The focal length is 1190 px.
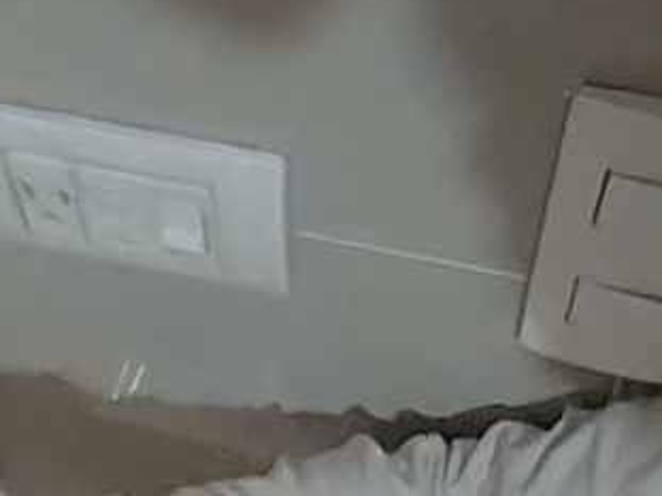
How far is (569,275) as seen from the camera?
13.60 inches

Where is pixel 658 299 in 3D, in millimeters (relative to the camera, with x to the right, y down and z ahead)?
(94, 15, 342)

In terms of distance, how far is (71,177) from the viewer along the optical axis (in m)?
0.375

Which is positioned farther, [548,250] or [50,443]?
[50,443]

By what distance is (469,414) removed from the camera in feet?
1.441

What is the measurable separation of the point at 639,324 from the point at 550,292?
2.8 cm

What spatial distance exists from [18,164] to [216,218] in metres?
0.067

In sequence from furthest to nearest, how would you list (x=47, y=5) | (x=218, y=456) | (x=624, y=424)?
(x=218, y=456), (x=624, y=424), (x=47, y=5)

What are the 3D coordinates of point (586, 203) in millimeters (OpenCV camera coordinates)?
(69, -12, 321)

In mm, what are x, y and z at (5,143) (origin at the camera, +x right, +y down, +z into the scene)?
(-103, -33, 374)

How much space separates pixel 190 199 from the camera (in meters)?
0.369

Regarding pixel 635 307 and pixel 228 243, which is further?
pixel 228 243

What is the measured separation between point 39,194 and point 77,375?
0.133m

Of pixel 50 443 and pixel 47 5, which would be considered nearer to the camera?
pixel 47 5

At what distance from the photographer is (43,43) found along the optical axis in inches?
13.67

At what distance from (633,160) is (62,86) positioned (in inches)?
6.64

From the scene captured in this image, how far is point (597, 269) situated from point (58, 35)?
0.169m

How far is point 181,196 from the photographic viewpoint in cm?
36.9

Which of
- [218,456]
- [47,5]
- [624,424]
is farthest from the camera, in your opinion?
[218,456]

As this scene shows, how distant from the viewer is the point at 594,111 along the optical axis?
0.300 metres

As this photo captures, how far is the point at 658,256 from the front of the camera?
1.077 feet

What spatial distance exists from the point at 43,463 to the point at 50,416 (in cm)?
5.4

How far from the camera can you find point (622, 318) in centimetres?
35.3
